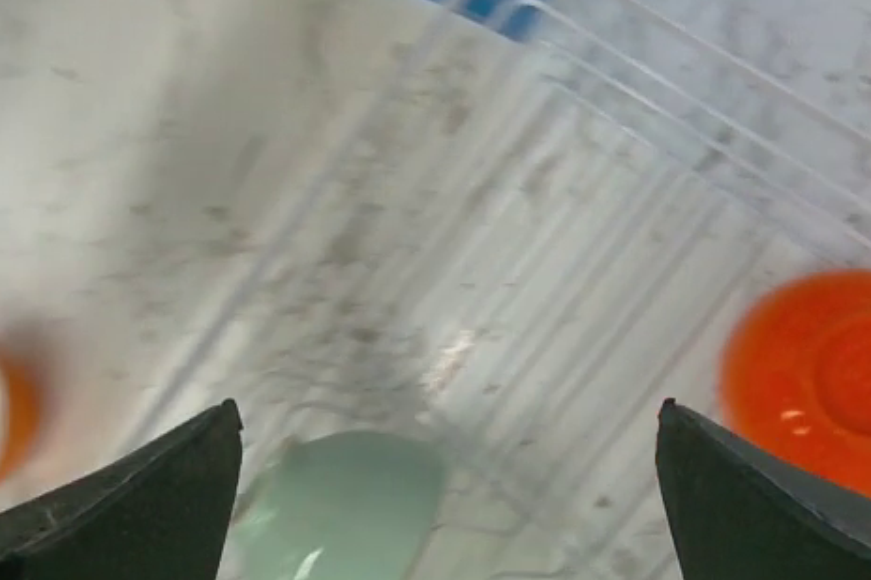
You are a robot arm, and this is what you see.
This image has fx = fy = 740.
so is the pale green bowl @ x=333, y=528 more than 0.4 m from the fingertips in a straight line or what?
Options: No | Yes
-> No
Determine if the orange bowl @ x=855, y=376 sits right or left of the pale green bowl @ x=333, y=528 in the picture.
Options: left | right
-> right
With respect to the picture, does the pale green bowl @ x=333, y=528 head down or up to reach the orange bowl @ x=855, y=376?
Options: up | down
-> up
